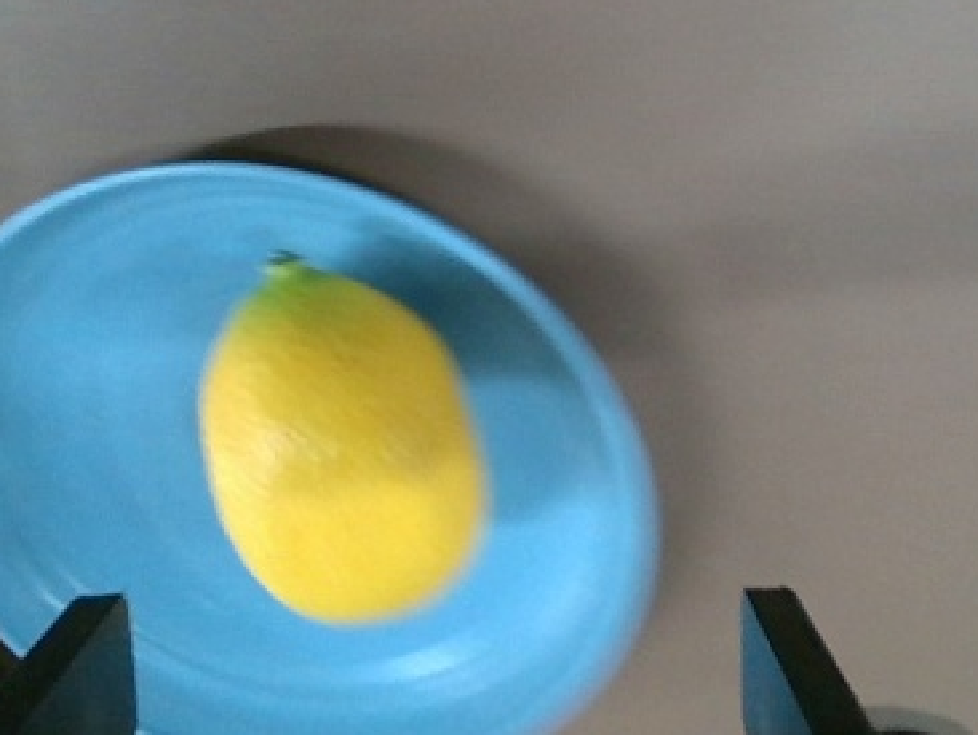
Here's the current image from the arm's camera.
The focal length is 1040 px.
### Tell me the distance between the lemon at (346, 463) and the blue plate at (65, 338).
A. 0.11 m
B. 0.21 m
A.

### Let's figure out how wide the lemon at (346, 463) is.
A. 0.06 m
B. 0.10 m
A.

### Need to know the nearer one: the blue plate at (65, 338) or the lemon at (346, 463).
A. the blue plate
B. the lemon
B.

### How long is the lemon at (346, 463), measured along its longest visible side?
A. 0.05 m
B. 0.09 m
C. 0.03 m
B.

